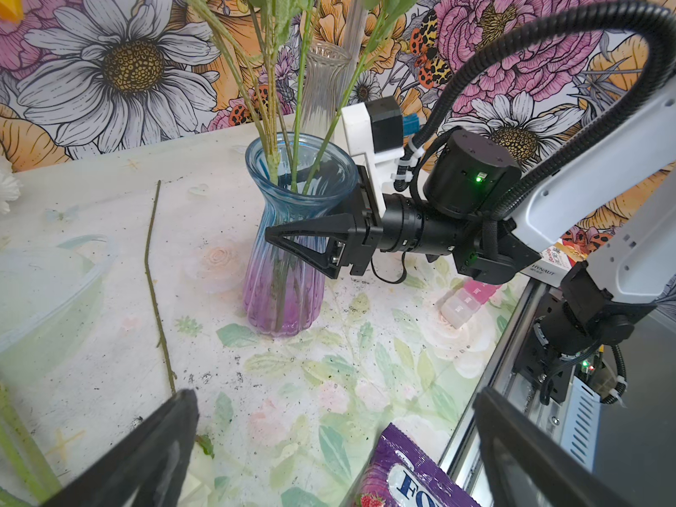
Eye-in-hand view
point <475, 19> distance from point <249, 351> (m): 0.773
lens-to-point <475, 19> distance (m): 0.614
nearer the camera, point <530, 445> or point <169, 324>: point <530, 445>
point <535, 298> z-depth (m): 0.540
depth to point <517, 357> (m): 0.445
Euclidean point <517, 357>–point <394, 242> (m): 0.308
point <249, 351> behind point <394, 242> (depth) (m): 0.061
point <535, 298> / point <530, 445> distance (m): 0.570
